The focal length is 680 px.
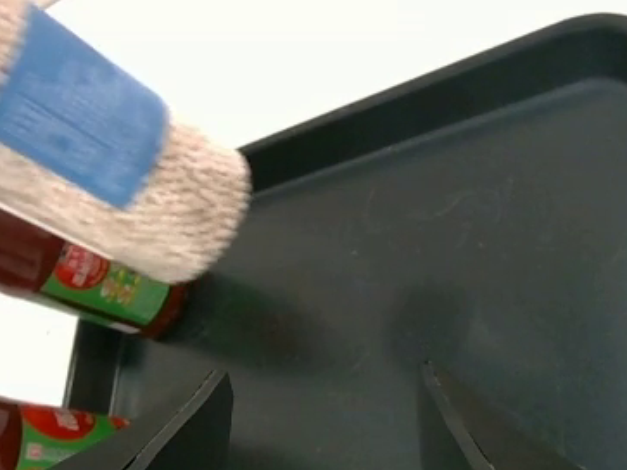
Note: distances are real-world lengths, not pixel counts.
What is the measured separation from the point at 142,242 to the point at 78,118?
0.162 feet

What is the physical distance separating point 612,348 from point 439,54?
0.567 ft

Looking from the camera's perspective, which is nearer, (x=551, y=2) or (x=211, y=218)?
(x=211, y=218)

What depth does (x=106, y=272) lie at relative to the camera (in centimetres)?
35.6

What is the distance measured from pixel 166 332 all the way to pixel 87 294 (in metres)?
0.060

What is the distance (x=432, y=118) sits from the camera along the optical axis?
31.8cm

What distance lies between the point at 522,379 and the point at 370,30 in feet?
0.710

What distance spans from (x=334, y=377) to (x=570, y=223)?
123mm

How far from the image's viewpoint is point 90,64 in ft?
0.683

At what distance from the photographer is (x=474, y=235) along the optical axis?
11.32 inches

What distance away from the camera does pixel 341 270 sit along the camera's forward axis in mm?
329

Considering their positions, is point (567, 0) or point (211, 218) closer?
point (211, 218)

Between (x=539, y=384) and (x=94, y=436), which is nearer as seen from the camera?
(x=539, y=384)

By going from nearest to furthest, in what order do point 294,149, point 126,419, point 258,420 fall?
point 258,420, point 294,149, point 126,419

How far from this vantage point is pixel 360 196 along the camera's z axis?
33.9 centimetres

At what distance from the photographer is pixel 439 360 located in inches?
10.86

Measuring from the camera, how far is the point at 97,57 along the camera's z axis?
21.2 cm

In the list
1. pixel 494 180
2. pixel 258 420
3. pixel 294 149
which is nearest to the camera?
pixel 494 180

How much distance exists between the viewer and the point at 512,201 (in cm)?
28.2

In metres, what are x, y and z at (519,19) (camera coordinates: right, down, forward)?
(0.095, -0.098, 0.316)

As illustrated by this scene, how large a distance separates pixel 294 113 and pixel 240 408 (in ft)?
0.554

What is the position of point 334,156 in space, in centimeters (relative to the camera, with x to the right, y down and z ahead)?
(1.1, -4.0, 35.4)

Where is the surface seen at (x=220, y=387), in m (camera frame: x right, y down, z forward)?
(-0.019, 0.031, 0.135)
